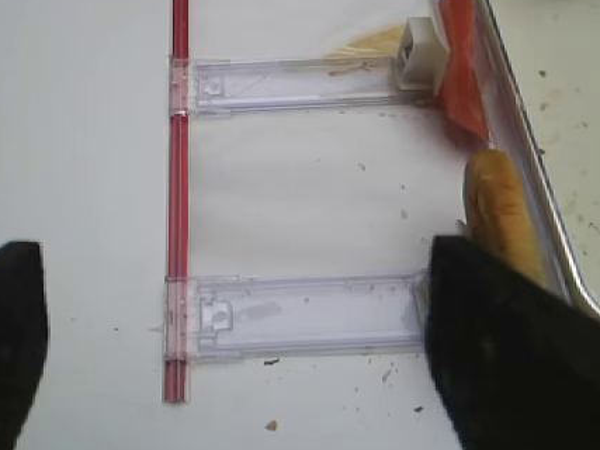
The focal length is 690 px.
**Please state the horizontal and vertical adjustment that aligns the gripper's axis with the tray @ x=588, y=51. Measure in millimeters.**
Shift 213 mm to the right and 38 mm down.

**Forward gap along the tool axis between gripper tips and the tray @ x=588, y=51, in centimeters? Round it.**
Close to 29 cm.

